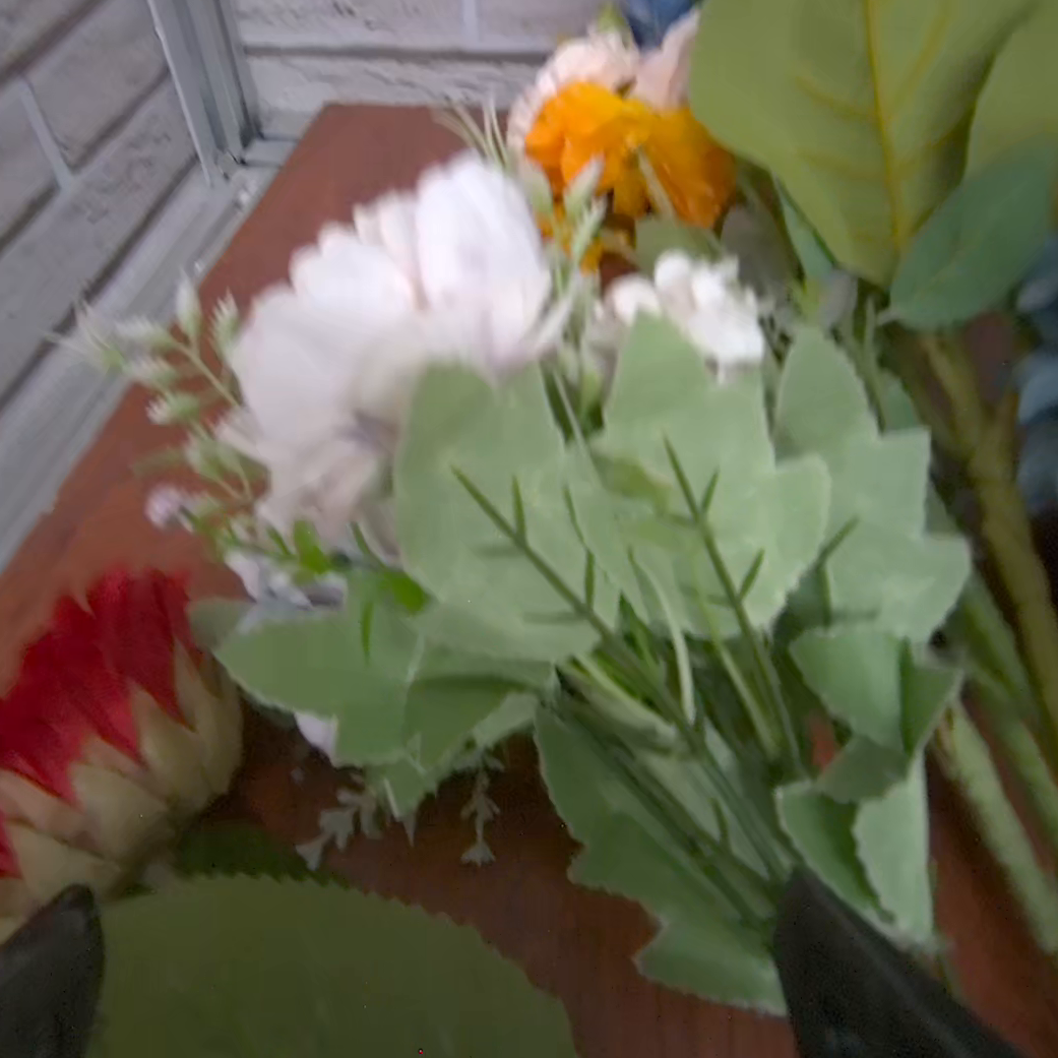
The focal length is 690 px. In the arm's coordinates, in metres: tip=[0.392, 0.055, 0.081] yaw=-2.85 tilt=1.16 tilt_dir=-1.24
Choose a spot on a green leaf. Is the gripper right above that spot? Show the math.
Green leaf: at (329, 997)
Where the gripper would land: (455, 969)
Error right in the image: about -0.020 m
Error up in the image: about -0.004 m
Image right, in the arm's axes = (cos(yaw), sin(yaw)) = (cos(-2.85), sin(-2.85)) = (-0.958, -0.287)
Image up, in the arm's axes = (-sin(yaw), cos(yaw)) = (0.287, -0.958)
Move = error right * image right + error up * image up = -0.020 * (-0.958, -0.287) + (-0.004) * (0.287, -0.958) = (0.018, 0.010) m
Target = tip + move = (0.392, 0.055) + (0.018, 0.010) = (0.410, 0.065) m
Distance to move = sqrt(0.018^2 + 0.010^2) = 0.021 m
Lined up (within 0.02 m)? 0.021 >= 0.02, so no
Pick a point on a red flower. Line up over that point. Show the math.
Red flower: at (35, 763)
Where the gripper would land: (455, 969)
Error right in the image: about -0.067 m
Error up in the image: about 0.024 m
Image right, in the arm's axes = (cos(yaw), sin(yaw)) = (cos(-2.85), sin(-2.85)) = (-0.958, -0.287)
Image up, in the arm's axes = (-sin(yaw), cos(yaw)) = (0.287, -0.958)
Move = error right * image right + error up * image up = -0.067 * (-0.958, -0.287) + 0.024 * (0.287, -0.958) = (0.071, -0.004) m
Target = tip + move = (0.392, 0.055) + (0.071, -0.004) = (0.463, 0.051) m
Distance to move = sqrt(0.071^2 + (-0.004)^2) = 0.071 m
Lined up already (within 0.02 m)? 0.071 >= 0.02, so no
